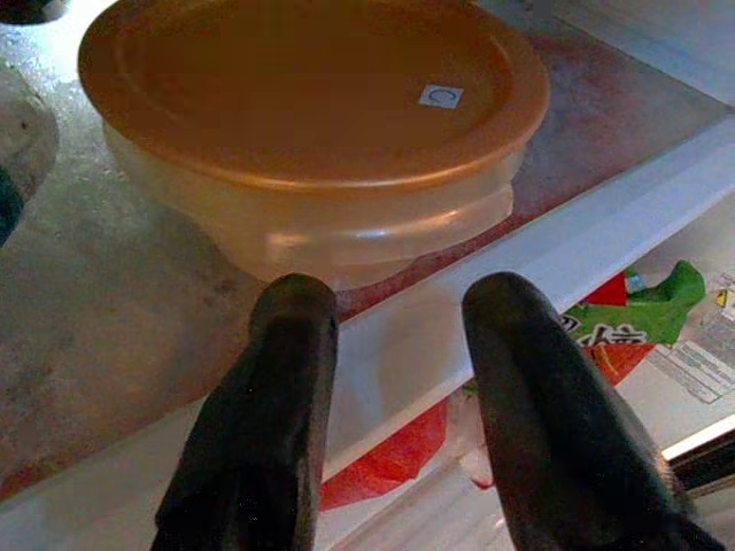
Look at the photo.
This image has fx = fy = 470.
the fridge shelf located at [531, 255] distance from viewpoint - 6.4 inches
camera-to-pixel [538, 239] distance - 6.7 inches
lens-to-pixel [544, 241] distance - 6.7 inches
